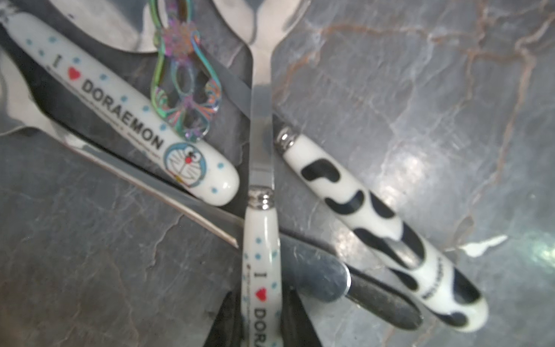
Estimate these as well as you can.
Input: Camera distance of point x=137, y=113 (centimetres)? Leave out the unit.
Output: 7.3
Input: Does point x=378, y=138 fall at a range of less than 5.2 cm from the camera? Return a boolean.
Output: false
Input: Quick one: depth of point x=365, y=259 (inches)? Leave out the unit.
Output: 3.9
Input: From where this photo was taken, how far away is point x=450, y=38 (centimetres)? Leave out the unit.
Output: 8.3
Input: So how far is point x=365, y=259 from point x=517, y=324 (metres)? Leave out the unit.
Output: 0.065
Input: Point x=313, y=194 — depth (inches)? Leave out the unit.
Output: 3.6
